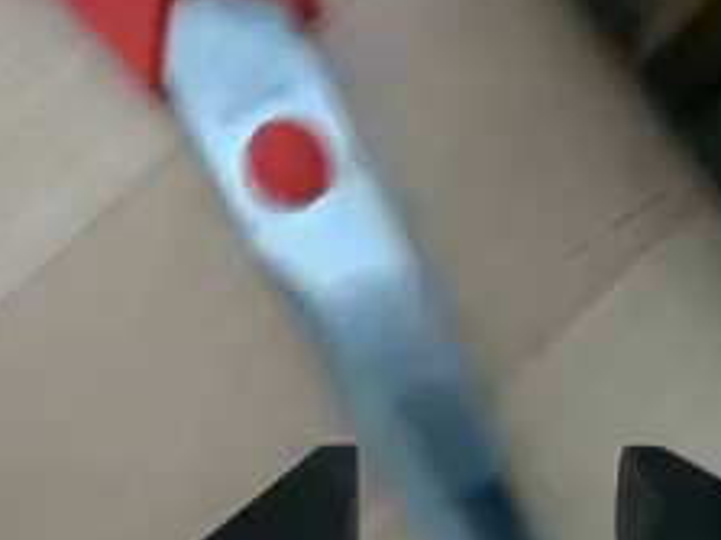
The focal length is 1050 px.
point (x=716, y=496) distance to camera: 8.9 centimeters
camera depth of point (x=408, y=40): 13.3 centimeters
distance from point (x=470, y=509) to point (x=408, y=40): 5.9 centimeters
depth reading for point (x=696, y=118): 12.5 centimeters
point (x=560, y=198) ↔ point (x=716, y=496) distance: 5.1 centimeters
